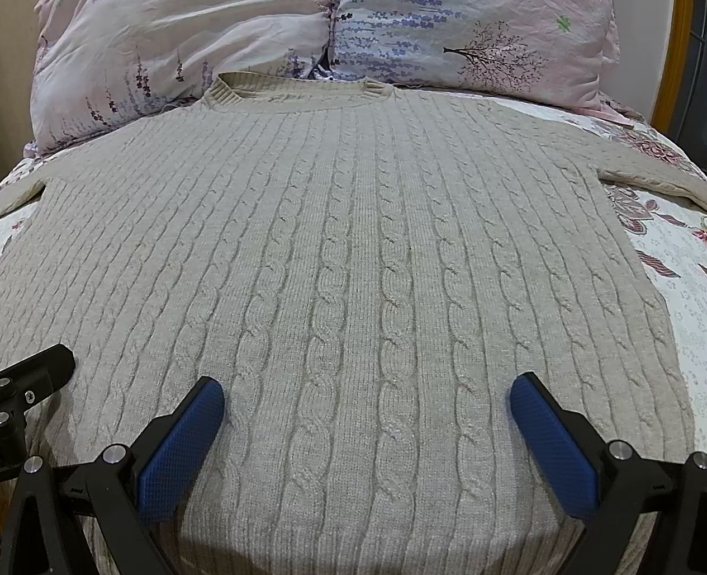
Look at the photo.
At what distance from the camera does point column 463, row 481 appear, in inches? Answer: 3.4
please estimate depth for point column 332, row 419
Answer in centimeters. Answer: 10.3
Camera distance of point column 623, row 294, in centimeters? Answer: 12.9
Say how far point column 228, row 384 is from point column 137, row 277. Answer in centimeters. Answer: 8.6
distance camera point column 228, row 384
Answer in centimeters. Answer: 11.1
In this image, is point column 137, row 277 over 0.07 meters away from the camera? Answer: Yes.
